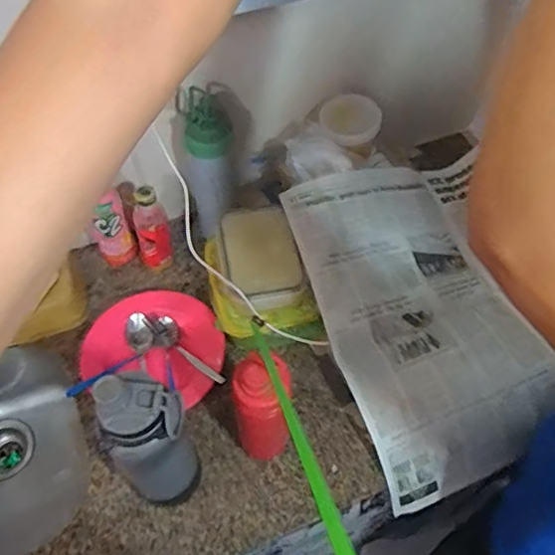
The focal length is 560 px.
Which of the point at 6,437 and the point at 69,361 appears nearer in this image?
the point at 69,361

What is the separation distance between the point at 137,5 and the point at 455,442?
72.7 cm

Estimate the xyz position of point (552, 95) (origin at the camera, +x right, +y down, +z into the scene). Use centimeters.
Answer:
(16.4, -10.9, 33.2)

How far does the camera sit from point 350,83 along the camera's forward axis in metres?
1.000

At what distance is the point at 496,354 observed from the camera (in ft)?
2.694

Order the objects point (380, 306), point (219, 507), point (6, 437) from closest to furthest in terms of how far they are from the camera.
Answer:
point (219, 507) → point (380, 306) → point (6, 437)

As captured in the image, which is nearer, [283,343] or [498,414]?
[498,414]

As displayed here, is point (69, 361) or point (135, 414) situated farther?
point (69, 361)

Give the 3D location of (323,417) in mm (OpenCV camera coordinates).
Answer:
(69, 208, 827)

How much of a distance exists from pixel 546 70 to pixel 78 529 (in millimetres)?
748

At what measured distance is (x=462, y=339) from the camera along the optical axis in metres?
0.832

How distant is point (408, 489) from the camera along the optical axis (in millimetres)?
784

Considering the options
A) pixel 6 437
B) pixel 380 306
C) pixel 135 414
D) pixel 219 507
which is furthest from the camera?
pixel 6 437

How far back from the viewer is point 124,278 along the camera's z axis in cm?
96.7

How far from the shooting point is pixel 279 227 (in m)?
0.849

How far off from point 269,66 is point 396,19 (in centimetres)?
22.2

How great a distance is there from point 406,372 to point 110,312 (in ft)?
1.526

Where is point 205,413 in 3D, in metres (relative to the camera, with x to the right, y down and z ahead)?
(-0.109, 0.206, 0.841)

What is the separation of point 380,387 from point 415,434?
0.079m

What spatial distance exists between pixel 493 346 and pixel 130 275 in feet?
1.984

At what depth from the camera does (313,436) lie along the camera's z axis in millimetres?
814

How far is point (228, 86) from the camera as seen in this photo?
862 millimetres

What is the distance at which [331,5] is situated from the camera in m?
0.841
